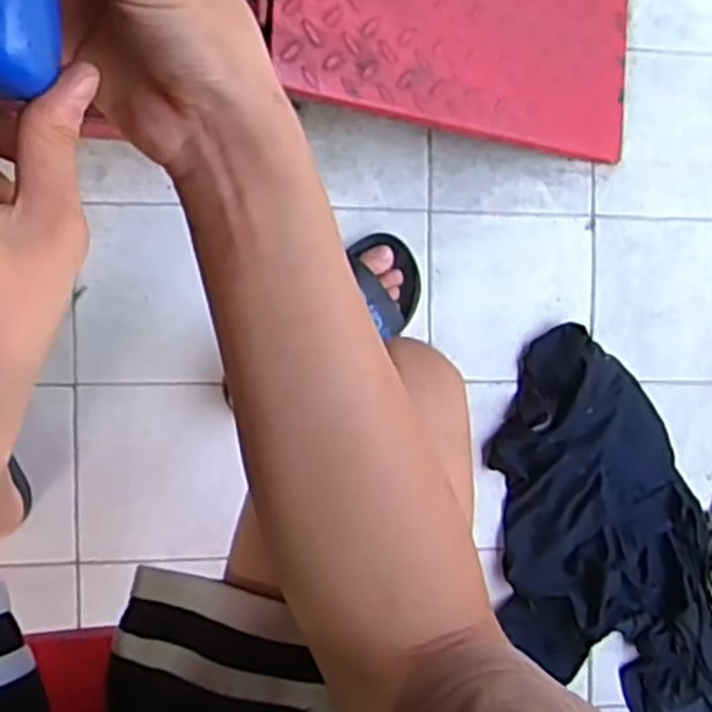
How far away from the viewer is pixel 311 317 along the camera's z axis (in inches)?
13.03

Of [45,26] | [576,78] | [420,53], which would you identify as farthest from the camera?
[576,78]

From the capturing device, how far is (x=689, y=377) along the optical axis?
993mm

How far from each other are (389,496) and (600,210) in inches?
29.64

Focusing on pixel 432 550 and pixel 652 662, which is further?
pixel 652 662

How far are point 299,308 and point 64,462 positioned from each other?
66.6cm

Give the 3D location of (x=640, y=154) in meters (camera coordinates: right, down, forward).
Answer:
(0.345, -0.242, 0.997)

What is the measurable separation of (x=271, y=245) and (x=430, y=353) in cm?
16.1

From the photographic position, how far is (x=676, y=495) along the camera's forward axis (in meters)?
0.963

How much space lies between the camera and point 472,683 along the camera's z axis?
0.320 m

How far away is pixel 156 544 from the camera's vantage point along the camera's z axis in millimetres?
912

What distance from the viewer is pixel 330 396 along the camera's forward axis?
1.101 feet

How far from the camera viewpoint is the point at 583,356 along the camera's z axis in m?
0.952

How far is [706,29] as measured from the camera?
101.1 centimetres

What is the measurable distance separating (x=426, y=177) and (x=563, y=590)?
1.659ft

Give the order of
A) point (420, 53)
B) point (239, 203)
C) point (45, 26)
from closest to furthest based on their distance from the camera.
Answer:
1. point (45, 26)
2. point (239, 203)
3. point (420, 53)

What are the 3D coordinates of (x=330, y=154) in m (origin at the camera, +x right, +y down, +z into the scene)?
(-0.029, -0.229, 0.950)

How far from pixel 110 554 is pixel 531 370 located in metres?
0.525

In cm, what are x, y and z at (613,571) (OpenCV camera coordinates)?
(30.3, 25.5, 94.5)

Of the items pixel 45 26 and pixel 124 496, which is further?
pixel 124 496

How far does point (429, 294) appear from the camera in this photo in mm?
955

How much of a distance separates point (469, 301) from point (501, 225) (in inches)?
3.83

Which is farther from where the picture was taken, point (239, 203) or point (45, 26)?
point (239, 203)
